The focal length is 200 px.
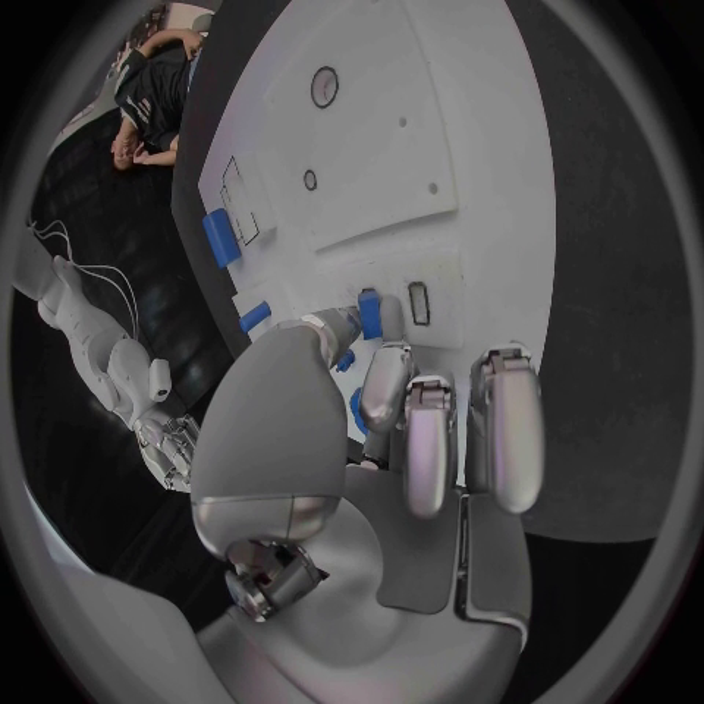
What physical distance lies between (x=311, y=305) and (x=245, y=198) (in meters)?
0.106

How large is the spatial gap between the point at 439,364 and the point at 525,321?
65mm

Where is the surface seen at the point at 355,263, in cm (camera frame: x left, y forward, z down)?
(-0.1, 13.2, -5.0)

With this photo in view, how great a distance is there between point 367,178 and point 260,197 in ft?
0.367

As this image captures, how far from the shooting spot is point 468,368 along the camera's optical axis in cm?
12.4

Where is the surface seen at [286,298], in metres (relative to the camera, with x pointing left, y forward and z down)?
(0.073, 0.206, -0.047)

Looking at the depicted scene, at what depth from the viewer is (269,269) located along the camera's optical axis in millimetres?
203

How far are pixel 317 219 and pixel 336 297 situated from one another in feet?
0.167

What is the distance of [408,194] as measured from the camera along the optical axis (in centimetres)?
8.9

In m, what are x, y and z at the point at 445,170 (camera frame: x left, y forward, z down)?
(-0.043, 0.074, -0.070)

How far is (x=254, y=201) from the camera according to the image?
5.77 inches

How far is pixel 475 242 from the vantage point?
87 mm

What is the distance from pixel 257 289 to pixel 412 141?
21.2 cm

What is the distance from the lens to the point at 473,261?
93 millimetres

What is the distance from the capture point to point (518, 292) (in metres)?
0.084

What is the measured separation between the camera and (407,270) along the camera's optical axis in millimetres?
112

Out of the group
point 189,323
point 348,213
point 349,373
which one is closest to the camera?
point 348,213

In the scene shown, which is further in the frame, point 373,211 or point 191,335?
point 191,335

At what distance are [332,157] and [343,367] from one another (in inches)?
5.45

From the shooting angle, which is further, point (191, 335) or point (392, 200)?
point (191, 335)

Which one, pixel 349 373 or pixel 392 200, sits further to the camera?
pixel 349 373

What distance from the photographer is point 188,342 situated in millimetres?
825

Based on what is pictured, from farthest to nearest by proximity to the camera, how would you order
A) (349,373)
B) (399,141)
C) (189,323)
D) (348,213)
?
(189,323), (349,373), (348,213), (399,141)
